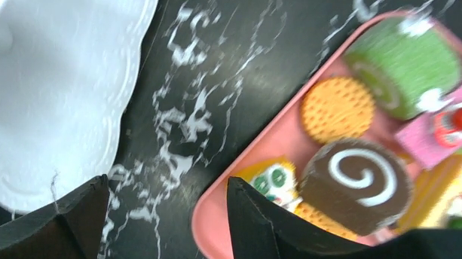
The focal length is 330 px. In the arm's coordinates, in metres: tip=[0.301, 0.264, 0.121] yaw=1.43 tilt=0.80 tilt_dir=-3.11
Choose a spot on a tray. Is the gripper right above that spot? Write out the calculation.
Tray: pixel (282, 139)
Spot straight below the gripper: (193, 155)
Gap right in the image ~ 0.066 m
Gap up in the image ~ 0.013 m
Image right, in the arm's axes = (cos(yaw), sin(yaw)) = (cos(1.43), sin(1.43)) = (0.140, 0.990)
Image up, in the arm's axes = (-sin(yaw), cos(yaw)) = (-0.990, 0.140)
Move = gap right * image right + gap up * image up = 0.066 * (0.140, 0.990) + 0.013 * (-0.990, 0.140) = (-0.004, 0.067) m
Goal = tip + move = (0.301, 0.264) + (-0.004, 0.067) = (0.297, 0.331) m
Length of the move = sqrt((-0.004)**2 + 0.067**2) = 0.067 m
Lined up (within 0.02 m)? 0.067 >= 0.02, so no
